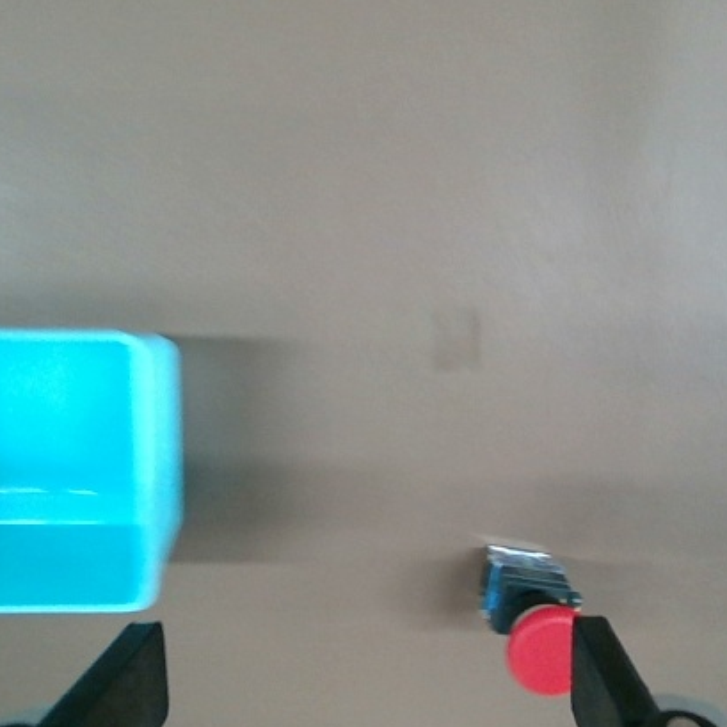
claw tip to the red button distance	5.4 in
